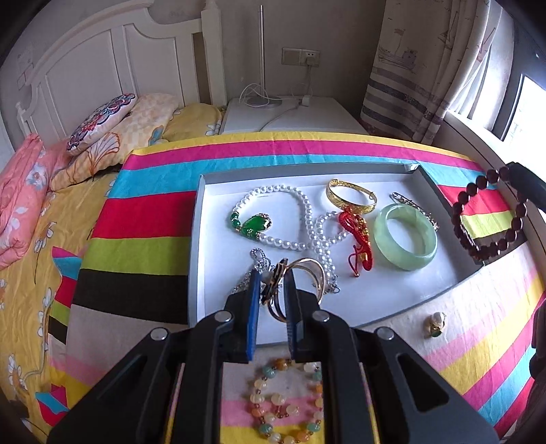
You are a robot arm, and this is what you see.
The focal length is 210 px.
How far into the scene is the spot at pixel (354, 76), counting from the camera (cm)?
Approx. 79.3 centimeters.
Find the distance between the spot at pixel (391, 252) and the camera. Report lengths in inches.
Approx. 6.9 inches.
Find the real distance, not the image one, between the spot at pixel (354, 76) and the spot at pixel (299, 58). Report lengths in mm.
Approx. 288 millimeters.
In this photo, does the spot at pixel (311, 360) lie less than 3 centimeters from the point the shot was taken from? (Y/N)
N.
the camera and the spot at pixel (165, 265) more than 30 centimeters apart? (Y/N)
N.
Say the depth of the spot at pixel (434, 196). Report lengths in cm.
Approx. 21.7 centimeters.
